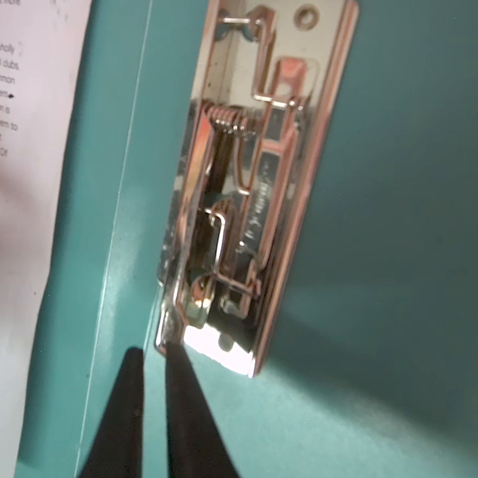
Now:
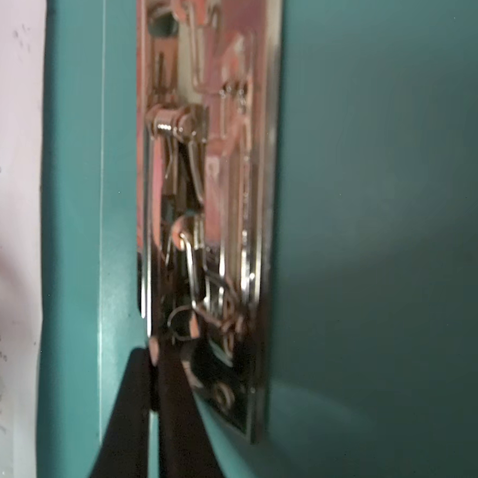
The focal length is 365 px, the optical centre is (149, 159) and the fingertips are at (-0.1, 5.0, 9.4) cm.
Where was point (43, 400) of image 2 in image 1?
[38, 343]
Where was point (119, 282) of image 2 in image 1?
[129, 248]
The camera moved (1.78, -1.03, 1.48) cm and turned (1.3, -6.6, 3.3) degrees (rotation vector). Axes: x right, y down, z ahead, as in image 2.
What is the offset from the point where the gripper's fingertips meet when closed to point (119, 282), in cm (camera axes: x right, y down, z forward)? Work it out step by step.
In image 1: (129, 248)
Lens distortion: small
Without the rotation = (129, 248) rotated by (-1.3, 6.6, -3.3) degrees = (177, 257)
Parallax in x = 177 - 119 = 58 px
Pixels from centre = 177 - 149 = 28 px
Depth = (focal length * move right - pixels from centre * move ahead) / parallax = (365 * 1.78 - 28 * 1.48) / 58 = (649.7 - 41.44) / 58 = 608.26 / 58 = 10.5 cm
Right of the camera ~ -0.9 cm
Down from the camera ~ 3.3 cm
From the fingertips = (right, down, depth) - fingertips = (-0.9, 3.3, 10.5) - (-0.1, 5.0, 9.4) = (-0.8, -1.7, 1.1) cm
Between the fingers? no
